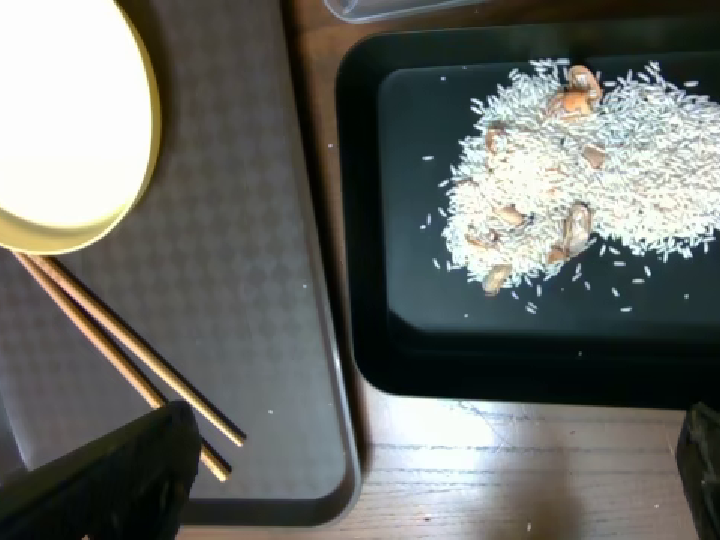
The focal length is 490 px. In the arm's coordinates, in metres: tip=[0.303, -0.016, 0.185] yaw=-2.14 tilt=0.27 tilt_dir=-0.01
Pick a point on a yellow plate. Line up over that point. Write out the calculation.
Yellow plate: at (57, 98)
Going straight down, the gripper lands at: (484, 263)
Offset right in the image ≈ -0.267 m
Offset up in the image ≈ 0.098 m
Image right, in the arm's axes = (cos(yaw), sin(yaw)) = (cos(-2.14), sin(-2.14)) = (-0.539, -0.842)
Image up, in the arm's axes = (-sin(yaw), cos(yaw)) = (0.842, -0.539)
Move = offset right × image right + offset up × image up = -0.267 × (-0.539, -0.842) + 0.098 × (0.842, -0.539) = (0.226, 0.172) m
Target = tip + move = (0.303, -0.016) + (0.226, 0.172) = (0.529, 0.156) m
Distance to move = √(0.226² + 0.172²) = 0.284 m
Lined up already (within 0.02 m)? 0.284 ≥ 0.02, so no
